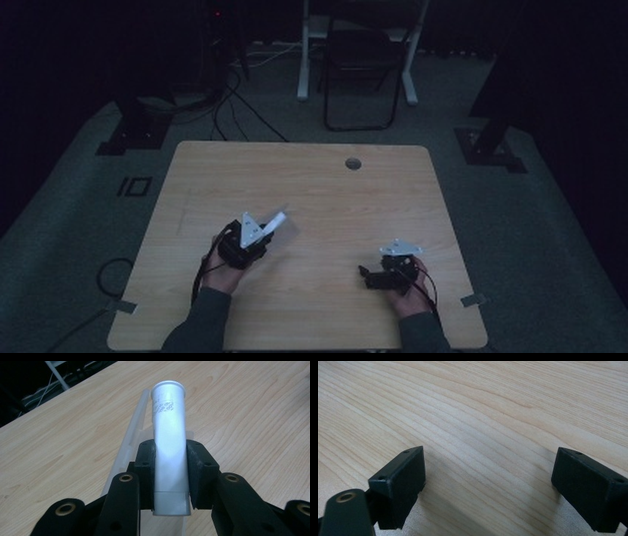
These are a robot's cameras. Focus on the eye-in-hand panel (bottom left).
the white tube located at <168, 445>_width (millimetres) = 19
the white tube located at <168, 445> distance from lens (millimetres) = 99
